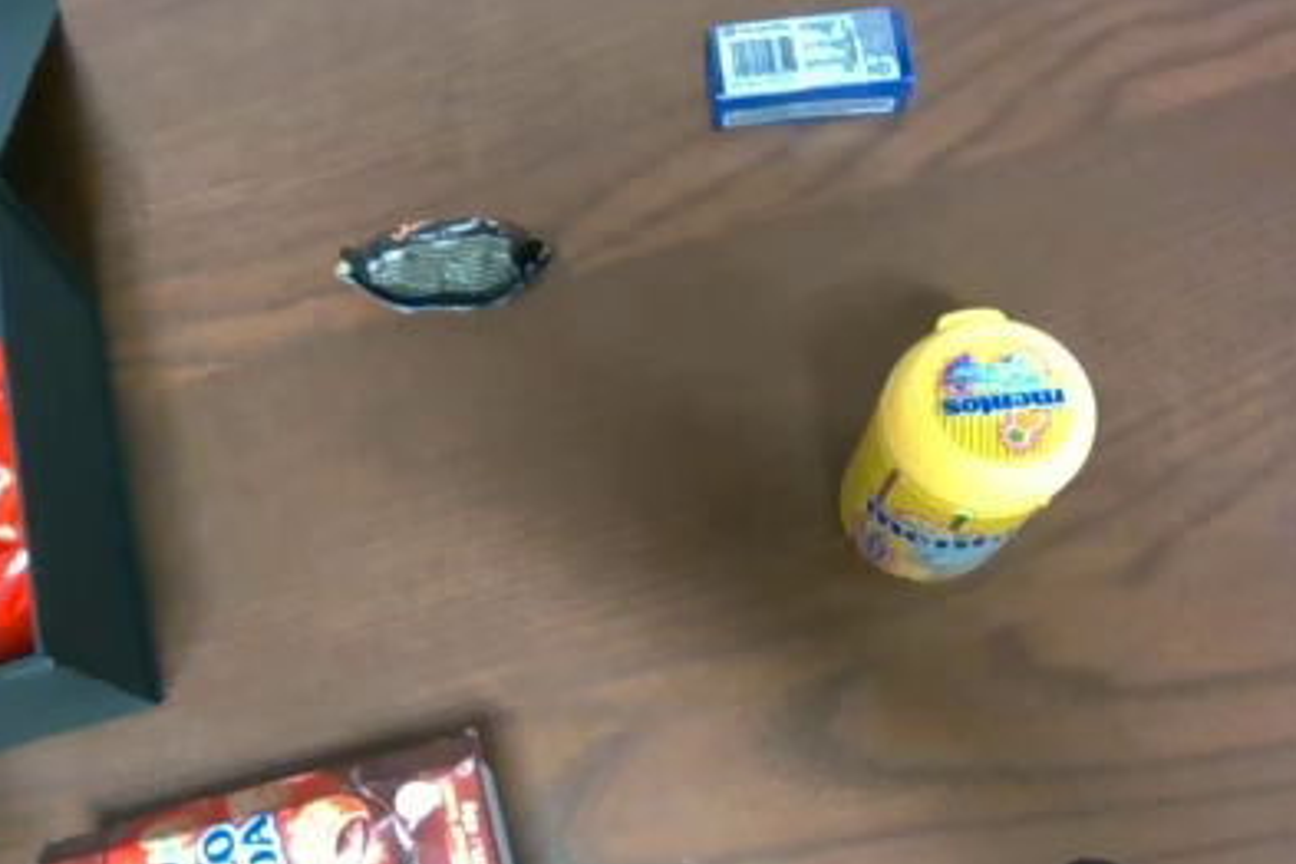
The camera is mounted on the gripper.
Prompt: How far does the yellow bottle at pixel [981, 430] lie from the point of view of this shot?
Response: 29.0 centimetres.

Prompt: To grasp the yellow bottle at pixel [981, 430], what opening width is needed?
Response: 5.4 centimetres.

